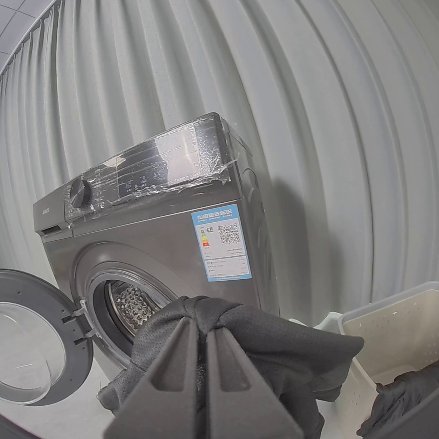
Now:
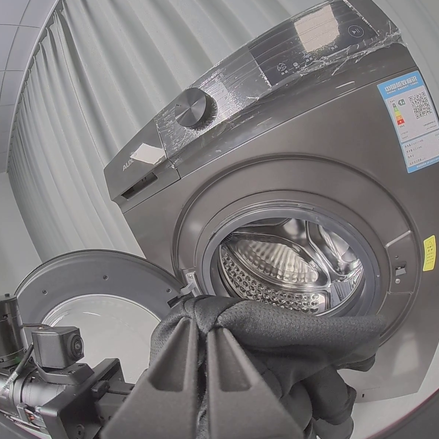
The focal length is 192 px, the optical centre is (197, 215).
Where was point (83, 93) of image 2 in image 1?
[51, 102]
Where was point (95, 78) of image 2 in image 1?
[64, 91]
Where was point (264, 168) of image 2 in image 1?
[117, 248]
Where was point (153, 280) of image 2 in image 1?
[52, 301]
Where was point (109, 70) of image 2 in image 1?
[76, 89]
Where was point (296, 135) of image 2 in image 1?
[133, 235]
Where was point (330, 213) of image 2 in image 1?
[156, 290]
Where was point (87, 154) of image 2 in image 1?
[42, 160]
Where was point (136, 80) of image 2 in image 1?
[96, 106]
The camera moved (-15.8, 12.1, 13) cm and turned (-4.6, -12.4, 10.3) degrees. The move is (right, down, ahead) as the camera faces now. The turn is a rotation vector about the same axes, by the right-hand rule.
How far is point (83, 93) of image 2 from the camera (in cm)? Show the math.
In image 1: (51, 102)
Lens distortion: too large to triangulate
Estimated depth ≈ 107.7 cm
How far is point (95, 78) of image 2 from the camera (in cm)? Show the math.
In image 1: (64, 91)
Lens distortion: too large to triangulate
Estimated depth ≈ 98.9 cm
